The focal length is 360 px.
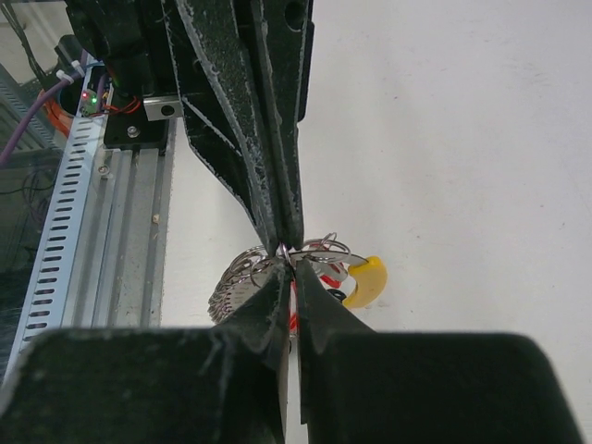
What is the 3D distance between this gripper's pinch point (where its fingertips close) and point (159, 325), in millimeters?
225

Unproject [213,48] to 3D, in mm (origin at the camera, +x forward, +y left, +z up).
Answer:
(118, 28, 58)

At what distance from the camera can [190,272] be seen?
345 mm

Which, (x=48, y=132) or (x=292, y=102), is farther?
(x=48, y=132)

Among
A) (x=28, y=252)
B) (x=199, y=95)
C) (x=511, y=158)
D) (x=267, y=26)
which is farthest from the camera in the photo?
(x=511, y=158)

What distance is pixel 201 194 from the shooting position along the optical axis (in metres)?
0.39

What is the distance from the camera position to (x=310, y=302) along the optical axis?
9.7cm

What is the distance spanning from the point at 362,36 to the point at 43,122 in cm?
83.0

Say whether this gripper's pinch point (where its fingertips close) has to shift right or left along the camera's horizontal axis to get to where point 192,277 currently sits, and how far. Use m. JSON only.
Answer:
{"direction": "left", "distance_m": 0.098}

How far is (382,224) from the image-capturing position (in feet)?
1.22

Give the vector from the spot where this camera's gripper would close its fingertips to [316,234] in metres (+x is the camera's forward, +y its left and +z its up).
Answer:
(0.216, -0.021, 0.008)

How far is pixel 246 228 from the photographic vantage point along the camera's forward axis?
36.8 cm

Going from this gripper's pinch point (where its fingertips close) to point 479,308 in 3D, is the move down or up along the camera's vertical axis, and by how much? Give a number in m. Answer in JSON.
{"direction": "down", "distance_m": 0.060}

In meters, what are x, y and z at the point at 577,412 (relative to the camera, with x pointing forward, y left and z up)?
(0.293, -0.230, -0.154)

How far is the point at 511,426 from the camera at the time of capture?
2.9 centimetres

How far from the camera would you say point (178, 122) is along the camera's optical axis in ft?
1.42

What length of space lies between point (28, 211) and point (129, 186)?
129mm

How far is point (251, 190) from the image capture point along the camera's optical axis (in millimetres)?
140

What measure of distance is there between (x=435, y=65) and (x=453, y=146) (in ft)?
0.46

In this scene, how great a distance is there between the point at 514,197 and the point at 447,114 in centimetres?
13.1

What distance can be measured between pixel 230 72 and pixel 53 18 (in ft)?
2.19

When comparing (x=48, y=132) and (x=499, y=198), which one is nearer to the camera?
(x=499, y=198)

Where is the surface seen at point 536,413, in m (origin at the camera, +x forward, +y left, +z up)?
(0.030, -0.020, -0.016)

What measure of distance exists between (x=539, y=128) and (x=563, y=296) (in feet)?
0.70

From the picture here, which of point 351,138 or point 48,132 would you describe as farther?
point 48,132

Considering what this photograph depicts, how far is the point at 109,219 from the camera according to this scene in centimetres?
37.3

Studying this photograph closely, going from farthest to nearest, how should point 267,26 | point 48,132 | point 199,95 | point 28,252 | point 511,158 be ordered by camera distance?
point 48,132 > point 511,158 > point 28,252 > point 199,95 > point 267,26
